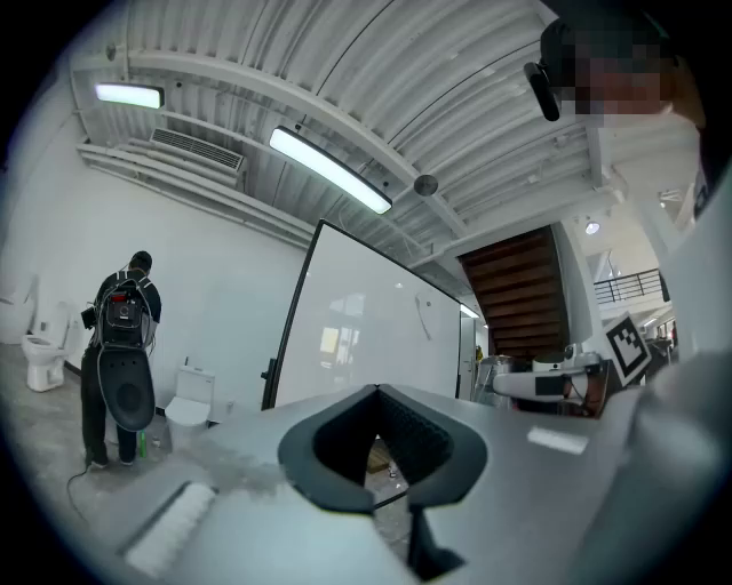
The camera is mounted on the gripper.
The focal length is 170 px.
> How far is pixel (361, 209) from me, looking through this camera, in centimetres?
~196.3 centimetres
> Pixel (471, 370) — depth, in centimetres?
~306.2 centimetres
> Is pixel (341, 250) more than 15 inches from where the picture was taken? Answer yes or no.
yes
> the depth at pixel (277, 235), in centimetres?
~208.1 centimetres
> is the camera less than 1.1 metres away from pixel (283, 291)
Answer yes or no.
no
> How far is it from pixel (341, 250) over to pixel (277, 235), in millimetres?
~1870 millimetres
